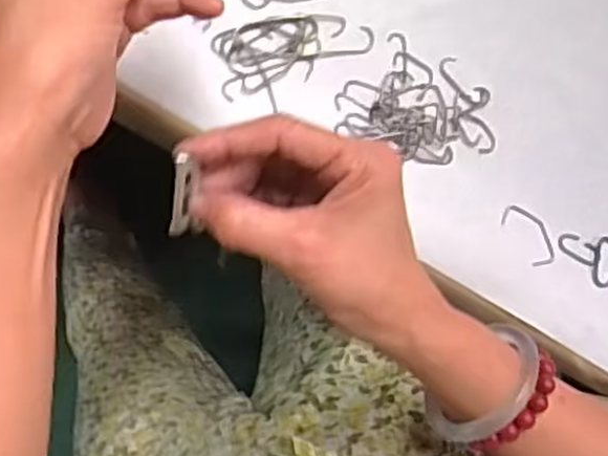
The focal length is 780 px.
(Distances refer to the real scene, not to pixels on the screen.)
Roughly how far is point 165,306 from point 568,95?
528 mm

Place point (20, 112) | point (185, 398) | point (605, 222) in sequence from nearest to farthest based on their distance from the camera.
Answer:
1. point (20, 112)
2. point (605, 222)
3. point (185, 398)

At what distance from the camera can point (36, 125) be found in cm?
32.2

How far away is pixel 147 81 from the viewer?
1.518 feet

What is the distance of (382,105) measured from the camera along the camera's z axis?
46.5 centimetres

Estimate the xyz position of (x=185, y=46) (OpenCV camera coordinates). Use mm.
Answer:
(-66, -103, 463)

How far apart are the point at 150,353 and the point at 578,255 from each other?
0.43 metres

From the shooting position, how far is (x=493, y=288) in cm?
46.2

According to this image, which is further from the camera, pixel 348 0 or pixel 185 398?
pixel 185 398

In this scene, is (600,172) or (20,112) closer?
(20,112)

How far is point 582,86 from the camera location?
1.548ft

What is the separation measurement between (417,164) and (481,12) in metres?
0.10

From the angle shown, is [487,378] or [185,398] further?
[185,398]

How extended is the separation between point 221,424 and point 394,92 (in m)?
0.25

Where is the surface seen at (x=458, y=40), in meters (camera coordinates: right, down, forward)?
(0.093, -0.112, 0.469)

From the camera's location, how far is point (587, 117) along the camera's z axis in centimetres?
47.0

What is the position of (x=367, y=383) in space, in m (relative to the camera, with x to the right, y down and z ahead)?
(0.041, 0.099, 0.494)

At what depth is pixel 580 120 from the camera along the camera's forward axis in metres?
0.47

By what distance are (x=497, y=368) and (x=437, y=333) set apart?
36mm

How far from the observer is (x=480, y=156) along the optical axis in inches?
18.26

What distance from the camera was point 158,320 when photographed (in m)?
0.82

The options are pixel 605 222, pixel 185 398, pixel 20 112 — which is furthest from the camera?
pixel 185 398

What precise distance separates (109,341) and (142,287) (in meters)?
0.16
